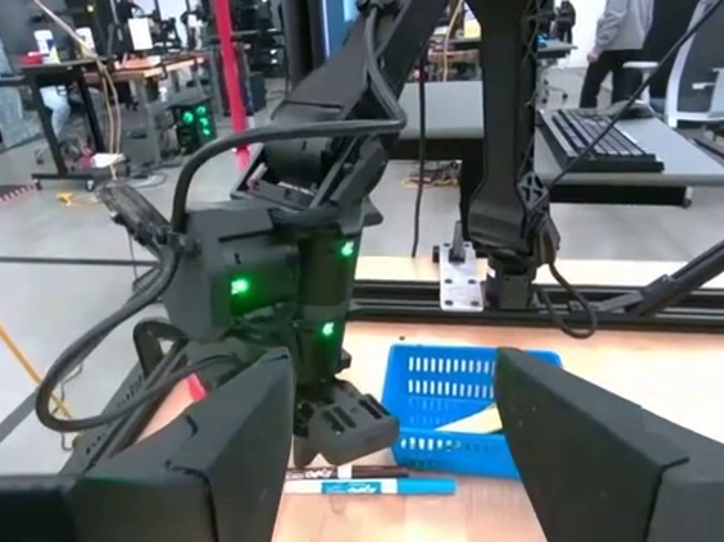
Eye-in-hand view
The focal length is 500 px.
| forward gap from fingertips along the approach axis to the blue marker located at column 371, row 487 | 9 in |
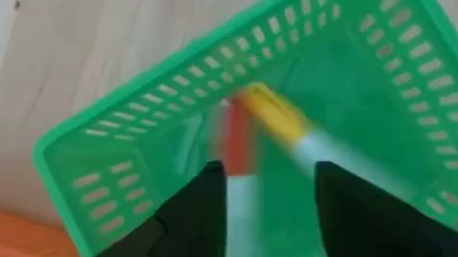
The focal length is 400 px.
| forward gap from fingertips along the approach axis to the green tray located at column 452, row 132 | 2 in |
